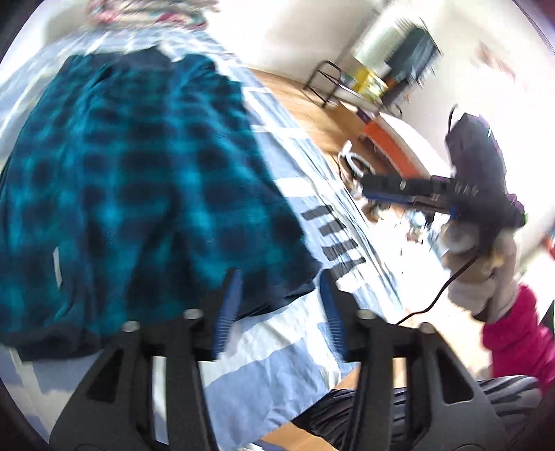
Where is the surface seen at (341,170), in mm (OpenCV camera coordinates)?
(329, -258, 1064)

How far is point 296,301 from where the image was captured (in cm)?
20.7

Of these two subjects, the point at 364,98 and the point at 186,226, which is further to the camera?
the point at 364,98

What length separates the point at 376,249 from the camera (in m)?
0.331

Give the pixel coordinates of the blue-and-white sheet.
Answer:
[287, 350]

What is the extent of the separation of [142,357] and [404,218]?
134.5 centimetres

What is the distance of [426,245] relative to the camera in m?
1.111

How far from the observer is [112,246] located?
0.473ft

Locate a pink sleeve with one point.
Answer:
(520, 330)

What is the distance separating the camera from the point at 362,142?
149.8 cm

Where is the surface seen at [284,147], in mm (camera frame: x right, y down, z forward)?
(10, -129, 369)

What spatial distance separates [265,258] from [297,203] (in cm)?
12.3

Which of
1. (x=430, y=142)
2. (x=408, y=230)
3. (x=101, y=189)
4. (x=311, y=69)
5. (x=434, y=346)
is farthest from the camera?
(x=430, y=142)

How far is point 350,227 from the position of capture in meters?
0.331

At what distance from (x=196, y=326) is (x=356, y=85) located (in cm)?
225.6

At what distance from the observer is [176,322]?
2.75 inches

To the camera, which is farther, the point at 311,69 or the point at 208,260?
the point at 311,69

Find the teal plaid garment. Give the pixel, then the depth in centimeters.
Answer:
(139, 180), 19.3 centimeters

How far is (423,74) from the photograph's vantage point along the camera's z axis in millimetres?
1472

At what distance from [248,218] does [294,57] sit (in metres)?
2.060
